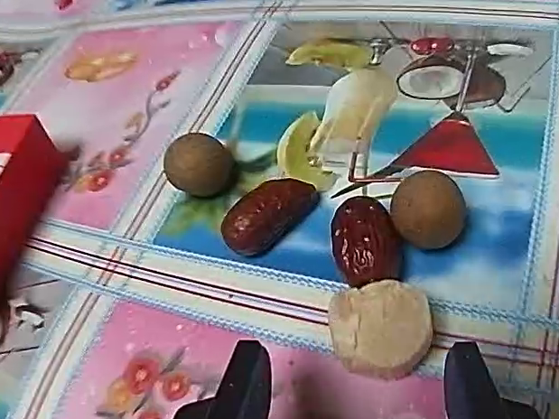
**Question:** Compared with the spot now at the image centre, does the small brown round fruit seen at [425, 209] slip out of the picture earlier or later when the camera turns right?
**Answer:** Later.

**Question:** The small brown round fruit seen at [425, 209] would end up on which side, right or left, if the picture were turned through 180°?
**Answer:** Left.

